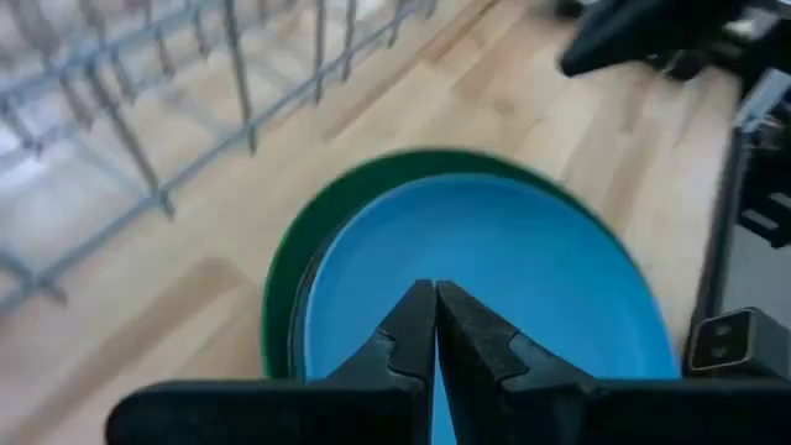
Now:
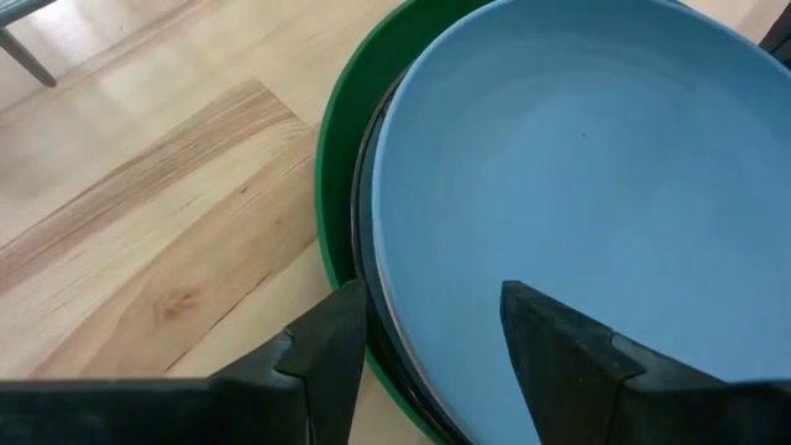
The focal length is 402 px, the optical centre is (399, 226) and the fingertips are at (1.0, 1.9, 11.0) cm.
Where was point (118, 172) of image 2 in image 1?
[106, 344]
